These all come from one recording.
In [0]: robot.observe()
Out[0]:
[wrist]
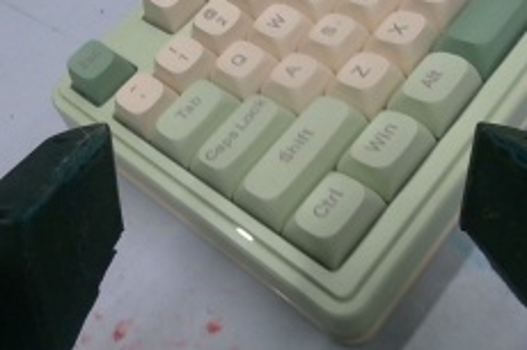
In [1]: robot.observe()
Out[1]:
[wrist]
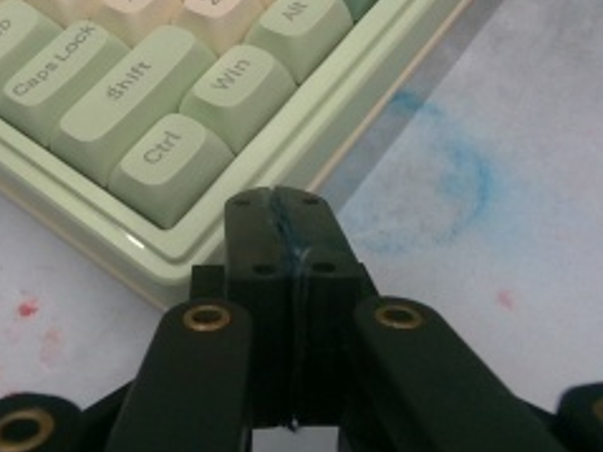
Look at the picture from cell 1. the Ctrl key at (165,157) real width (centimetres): 2.3
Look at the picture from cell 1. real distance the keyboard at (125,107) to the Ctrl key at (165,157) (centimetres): 1.6
